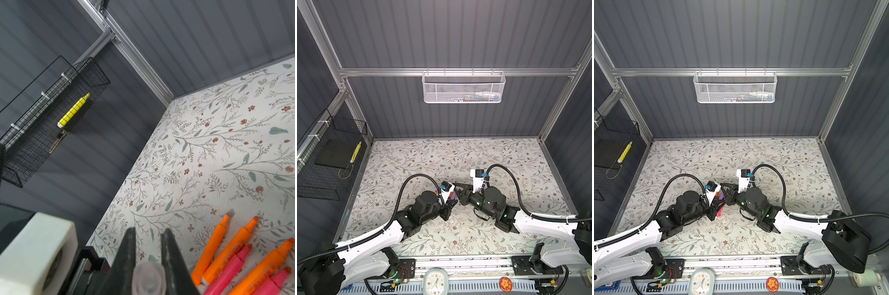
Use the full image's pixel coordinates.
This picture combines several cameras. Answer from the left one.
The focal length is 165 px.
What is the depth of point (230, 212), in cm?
29.0
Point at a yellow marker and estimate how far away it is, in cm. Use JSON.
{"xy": [74, 109], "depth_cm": 46.0}
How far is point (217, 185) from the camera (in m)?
0.340
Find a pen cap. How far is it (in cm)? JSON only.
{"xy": [148, 278], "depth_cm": 6.1}
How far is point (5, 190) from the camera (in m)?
0.495
